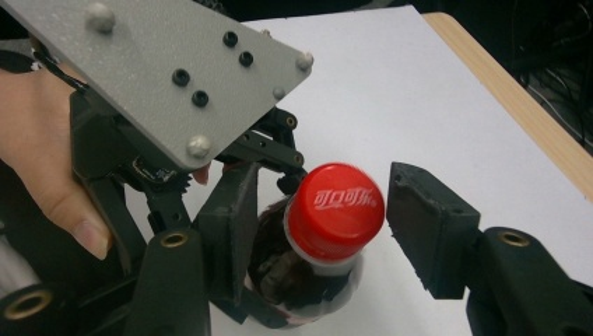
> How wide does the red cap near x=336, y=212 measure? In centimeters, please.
Approx. 3.5 cm
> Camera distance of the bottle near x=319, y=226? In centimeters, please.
Approx. 9.4 cm
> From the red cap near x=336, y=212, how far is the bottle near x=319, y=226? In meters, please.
Approx. 0.008 m
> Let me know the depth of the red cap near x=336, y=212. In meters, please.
Approx. 0.089 m
